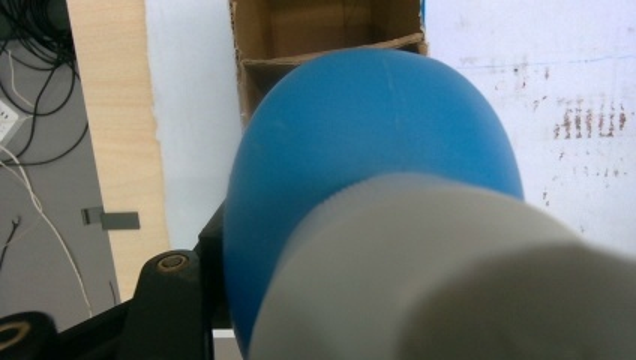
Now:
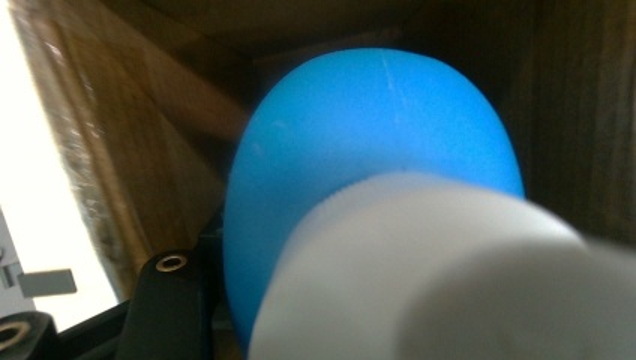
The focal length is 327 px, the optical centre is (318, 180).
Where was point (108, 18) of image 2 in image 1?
[251, 81]
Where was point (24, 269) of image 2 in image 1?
[106, 209]
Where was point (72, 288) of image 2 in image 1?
[137, 226]
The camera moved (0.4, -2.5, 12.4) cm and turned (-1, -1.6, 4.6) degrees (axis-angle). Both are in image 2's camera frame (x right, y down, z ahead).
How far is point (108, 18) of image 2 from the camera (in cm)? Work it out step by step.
Same point in image 1: (251, 81)
Lens distortion: small
Without the rotation = (251, 81) rotated by (1, 1.6, -4.6) degrees = (252, 81)
Disparity in x = 252 - 108 = 144 px
Pixels from centre = 252 - 318 = -66 px
Depth = (focal length * move right - pixels from centre * move ahead) / disparity = (327 * 0.4 - (-66) * 12.4) / 144 = (130.8 - (-818.4)) / 144 = 949.2 / 144 = 6.6 cm
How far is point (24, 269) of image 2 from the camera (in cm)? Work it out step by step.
Same point in image 1: (106, 209)
Lens distortion: small
Without the rotation = (106, 209) rotated by (1, 1.6, -4.6) degrees = (122, 219)
Disparity in x = 122 - 24 = 98 px
Pixels from centre = 122 - 318 = -196 px
Depth = (focal length * move right - pixels from centre * move ahead) / disparity = (327 * 0.4 - (-196) * 12.4) / 98 = (130.8 - (-2430.4)) / 98 = 2561.2 / 98 = 26.1 cm
